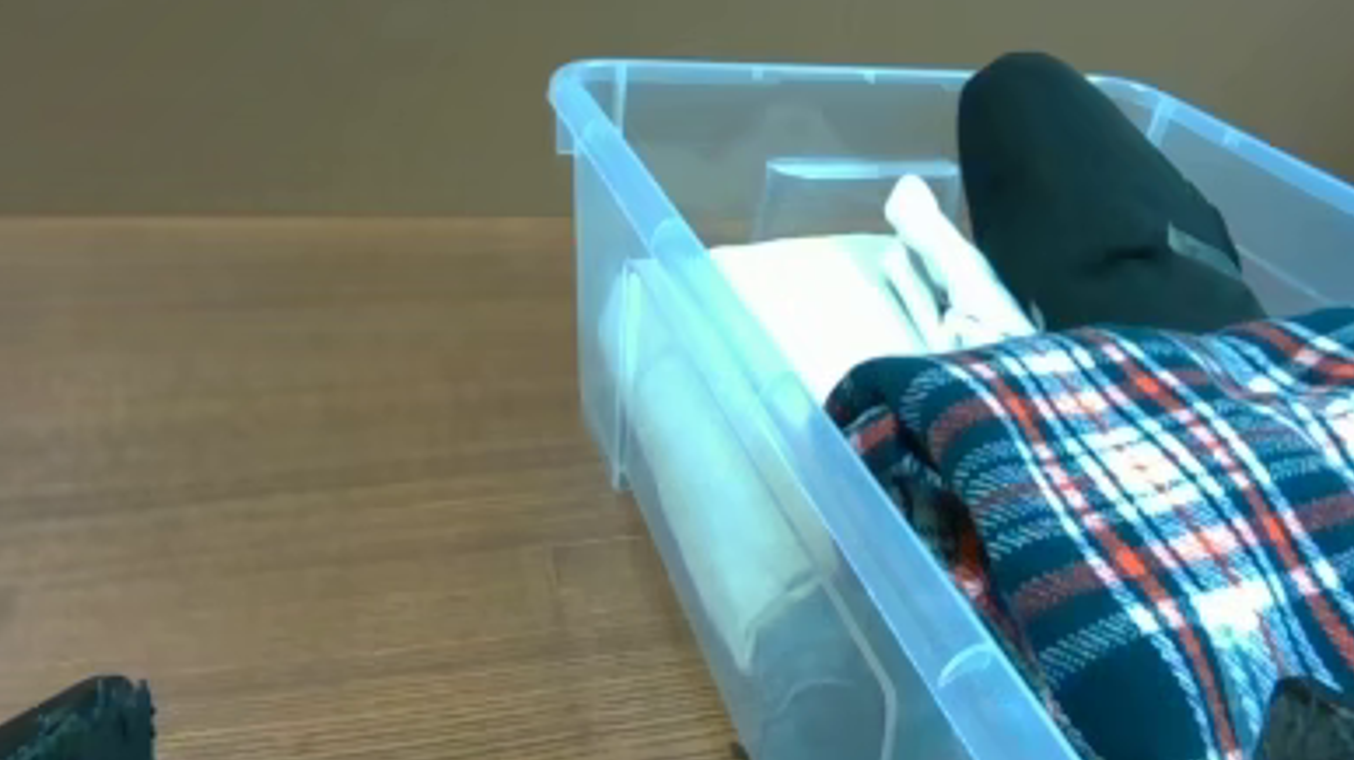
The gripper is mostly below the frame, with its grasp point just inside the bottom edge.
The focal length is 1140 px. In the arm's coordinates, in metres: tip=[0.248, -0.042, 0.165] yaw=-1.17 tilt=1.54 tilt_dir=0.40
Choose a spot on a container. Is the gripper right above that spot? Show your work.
Container: at (746, 383)
Spot straight below the gripper: below the image
Error right in the image: about 0.014 m
Error up in the image: about 0.151 m
Image right, in the arm's axes = (cos(yaw), sin(yaw)) = (cos(-1.17), sin(-1.17)) = (0.390, -0.921)
Image up, in the arm's axes = (-sin(yaw), cos(yaw)) = (0.921, 0.390)
Move = error right * image right + error up * image up = 0.014 * (0.390, -0.921) + 0.151 * (0.921, 0.390) = (0.145, 0.046) m
Goal = tip + move = (0.248, -0.042) + (0.145, 0.046) = (0.393, 0.004) m
Distance to move = sqrt(0.145^2 + 0.046^2) = 0.152 m
Lined up (within 0.02 m)? 0.152 >= 0.02, so no
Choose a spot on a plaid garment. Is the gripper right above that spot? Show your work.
Plaid garment: at (1341, 558)
Spot straight below the gripper: below the image
Error right in the image: about 0.131 m
Error up in the image: about 0.110 m
Image right, in the arm's axes = (cos(yaw), sin(yaw)) = (cos(-1.17), sin(-1.17)) = (0.390, -0.921)
Image up, in the arm's axes = (-sin(yaw), cos(yaw)) = (0.921, 0.390)
Move = error right * image right + error up * image up = 0.131 * (0.390, -0.921) + 0.110 * (0.921, 0.390) = (0.152, -0.078) m
Goal = tip + move = (0.248, -0.042) + (0.152, -0.078) = (0.400, -0.120) m
Distance to move = sqrt(0.152^2 + (-0.078)^2) = 0.171 m
Lined up (within 0.02 m)? 0.171 >= 0.02, so no
